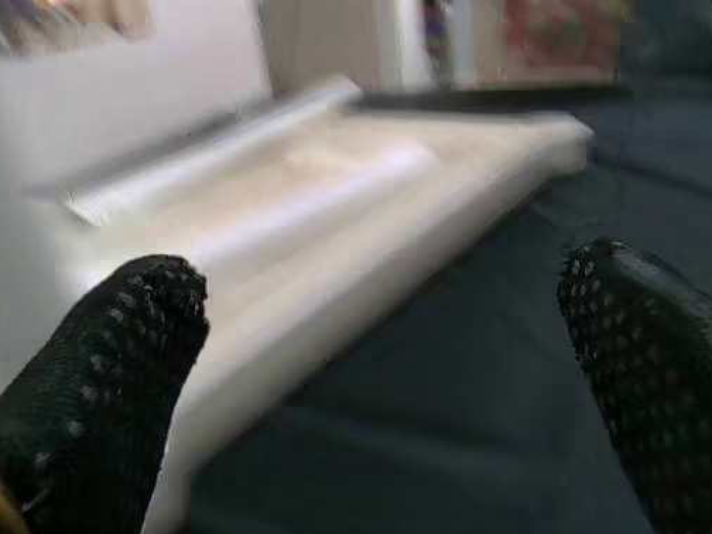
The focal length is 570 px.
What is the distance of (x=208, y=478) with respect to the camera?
10.02 inches

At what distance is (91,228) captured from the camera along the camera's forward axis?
0.477 m

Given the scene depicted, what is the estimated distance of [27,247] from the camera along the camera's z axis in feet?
0.602

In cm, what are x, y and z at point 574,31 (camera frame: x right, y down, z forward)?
(33.7, -36.5, 88.7)

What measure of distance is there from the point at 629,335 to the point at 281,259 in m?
0.316

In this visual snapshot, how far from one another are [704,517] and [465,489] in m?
0.178

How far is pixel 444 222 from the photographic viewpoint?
16.82 inches

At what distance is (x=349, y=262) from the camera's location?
0.360 metres

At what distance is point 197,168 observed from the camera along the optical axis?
1.867ft

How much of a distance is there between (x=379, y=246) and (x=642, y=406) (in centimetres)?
30.0

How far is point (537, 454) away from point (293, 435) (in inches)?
4.28

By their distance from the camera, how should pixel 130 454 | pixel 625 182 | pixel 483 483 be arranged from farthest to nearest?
1. pixel 625 182
2. pixel 483 483
3. pixel 130 454

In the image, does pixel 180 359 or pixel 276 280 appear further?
pixel 276 280

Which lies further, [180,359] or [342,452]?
[342,452]

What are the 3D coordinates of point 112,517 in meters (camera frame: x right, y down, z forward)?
(-0.028, 0.029, 0.065)

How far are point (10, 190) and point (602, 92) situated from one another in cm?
82.0

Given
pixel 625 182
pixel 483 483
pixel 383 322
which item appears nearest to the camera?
pixel 483 483

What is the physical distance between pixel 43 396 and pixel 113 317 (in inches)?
0.58

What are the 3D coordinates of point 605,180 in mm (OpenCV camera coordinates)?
(221, -78, 518)

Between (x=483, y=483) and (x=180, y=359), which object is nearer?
(x=180, y=359)

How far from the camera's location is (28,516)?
55 millimetres

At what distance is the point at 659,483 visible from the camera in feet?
0.245

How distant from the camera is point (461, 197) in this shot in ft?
1.479
